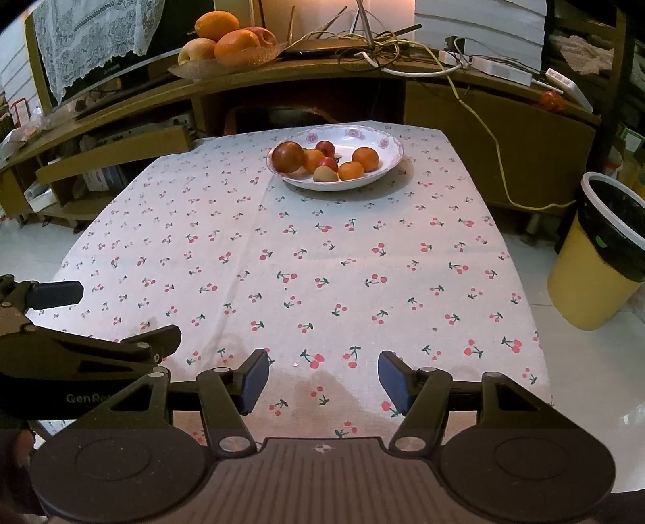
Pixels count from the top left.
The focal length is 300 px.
**Question:** Next, the distance between pixel (x=439, y=221) and pixel (x=545, y=298). Measure in cm.
**Answer:** 45.9 centimeters

**Question:** Is pixel (x=390, y=410) in front of pixel (x=247, y=165), as seen from the camera? Answer yes or no.
**Answer:** Yes

**Question:** What margin of depth does pixel (x=545, y=298) have over pixel (x=439, y=221), in cm?
**Answer:** 24.3 centimeters

